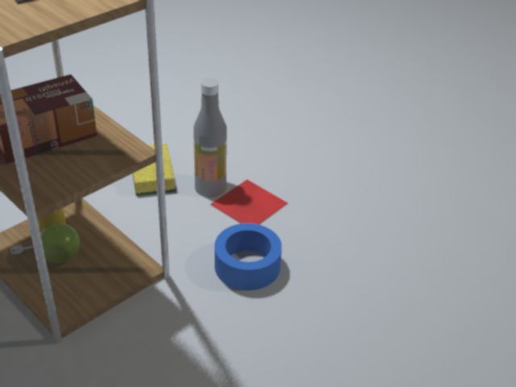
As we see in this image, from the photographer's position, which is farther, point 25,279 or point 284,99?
point 284,99

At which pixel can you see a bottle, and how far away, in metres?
(210, 143), 1.311 metres

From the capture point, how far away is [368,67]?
1789mm

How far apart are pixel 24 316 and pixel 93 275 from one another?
123 millimetres

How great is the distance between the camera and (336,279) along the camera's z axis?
1.237 m

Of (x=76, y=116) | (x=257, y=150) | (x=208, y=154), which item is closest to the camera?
(x=76, y=116)

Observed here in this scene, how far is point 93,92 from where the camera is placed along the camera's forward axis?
1660mm

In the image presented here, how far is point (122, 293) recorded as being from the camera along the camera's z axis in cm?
117.7

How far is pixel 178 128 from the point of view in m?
1.561

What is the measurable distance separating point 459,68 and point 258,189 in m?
0.693

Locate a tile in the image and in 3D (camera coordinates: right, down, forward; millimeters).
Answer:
(248, 203), at (-17, 19, 1376)

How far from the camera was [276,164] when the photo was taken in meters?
1.475

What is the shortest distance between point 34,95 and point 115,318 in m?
0.362

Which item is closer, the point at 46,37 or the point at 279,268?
the point at 46,37

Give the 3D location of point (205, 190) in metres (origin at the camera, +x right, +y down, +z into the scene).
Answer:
(-0.098, -0.005, 1.381)

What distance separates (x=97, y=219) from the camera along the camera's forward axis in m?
1.311

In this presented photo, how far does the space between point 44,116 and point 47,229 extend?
0.800 ft

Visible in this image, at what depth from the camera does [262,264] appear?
1.191 m

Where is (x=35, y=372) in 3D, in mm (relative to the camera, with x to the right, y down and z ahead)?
(-322, 258, 1072)
